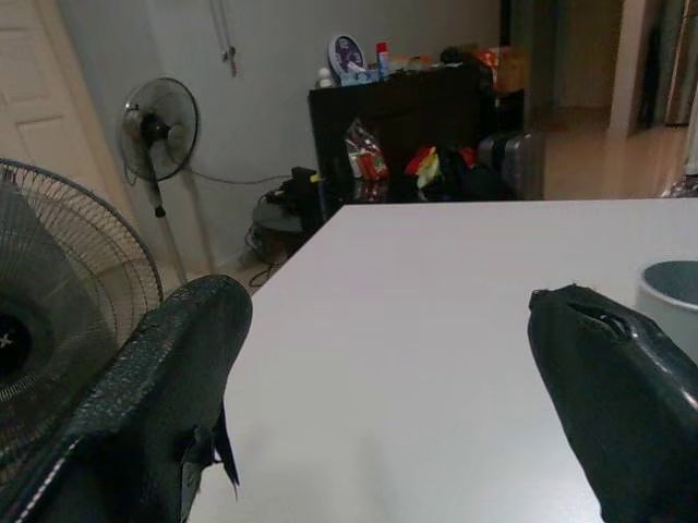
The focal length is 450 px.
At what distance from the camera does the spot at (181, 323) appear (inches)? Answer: 2.8 inches
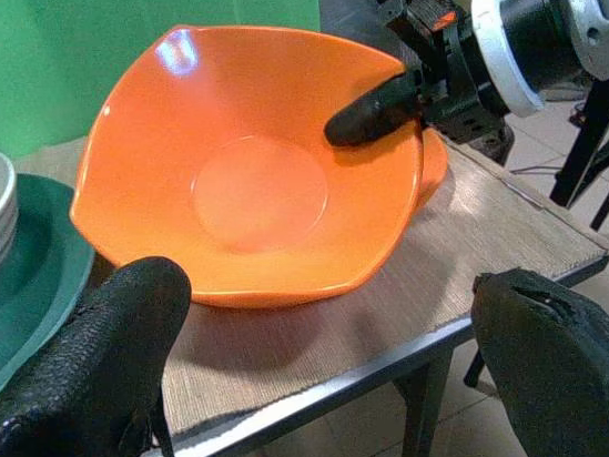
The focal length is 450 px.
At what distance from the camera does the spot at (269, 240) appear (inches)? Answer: 10.9 inches
